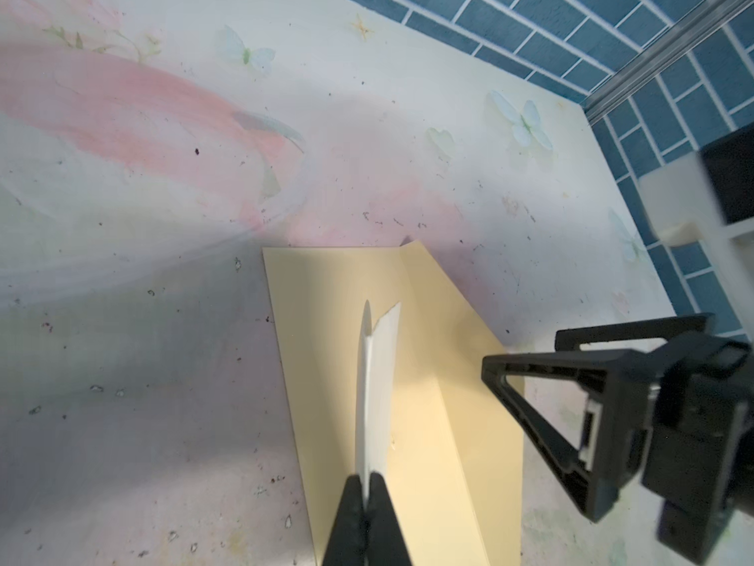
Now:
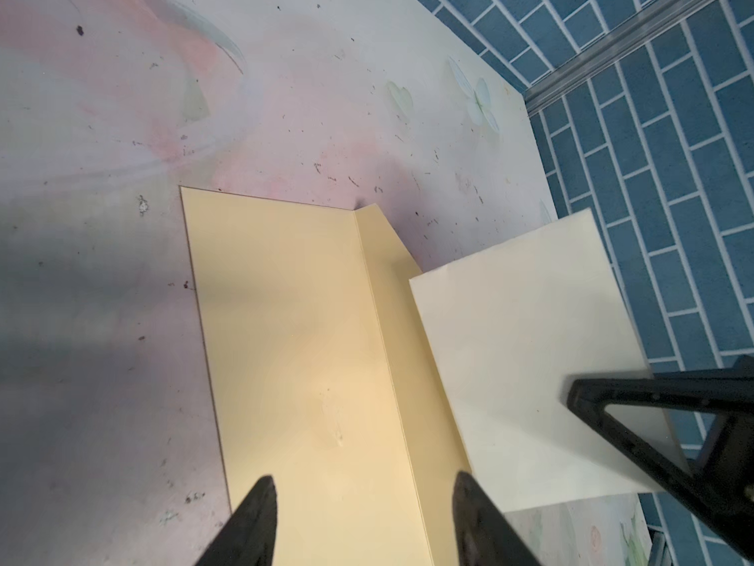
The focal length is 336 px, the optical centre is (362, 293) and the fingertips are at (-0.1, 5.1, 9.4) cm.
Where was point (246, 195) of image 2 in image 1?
[309, 246]
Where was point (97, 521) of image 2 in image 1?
[213, 488]
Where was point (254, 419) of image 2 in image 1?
[320, 421]
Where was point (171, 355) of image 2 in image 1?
[258, 371]
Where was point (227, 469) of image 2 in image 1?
[300, 459]
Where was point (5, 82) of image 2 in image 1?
[157, 196]
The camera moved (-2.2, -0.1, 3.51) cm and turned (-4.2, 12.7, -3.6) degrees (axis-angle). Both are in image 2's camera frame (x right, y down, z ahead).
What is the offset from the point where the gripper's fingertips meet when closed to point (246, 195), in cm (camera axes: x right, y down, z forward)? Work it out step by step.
In image 1: (309, 246)
Lens distortion: small, but non-square pixels can throw off triangulation
Depth ≈ 18.1 cm
Right of the camera ≈ -6.3 cm
Down from the camera ≈ -5.0 cm
Offset = (right, down, depth) - fingertips = (-6.3, -5.0, 18.1) - (-0.1, 5.1, 9.4) = (-6.2, -10.1, 8.7) cm
Would the fingertips close on that exact spot? no
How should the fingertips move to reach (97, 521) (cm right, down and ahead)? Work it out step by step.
In image 1: (213, 488)
Lens distortion: small
With the camera's turn undone = (213, 488) rotated by (4.2, -12.7, 3.6) degrees = (108, 468)
Parallax in y = 468 - 521 = -53 px
Pixels from centre = 468 - 293 = 175 px
Depth = (focal length * move down - pixels from centre * move ahead) / parallax = (336 * (-0.1) - 175 * 3.51) / (-53) = (-33.6 - 614.25) / (-53) = -647.85 / (-53) = 12.2 cm
Right of the camera ≈ -9.7 cm
Down from the camera ≈ 7.7 cm
Offset = (right, down, depth) - fingertips = (-9.7, 7.7, 12.2) - (-0.1, 5.1, 9.4) = (-9.6, 2.6, 2.8) cm
Would the fingertips close on that exact spot? no
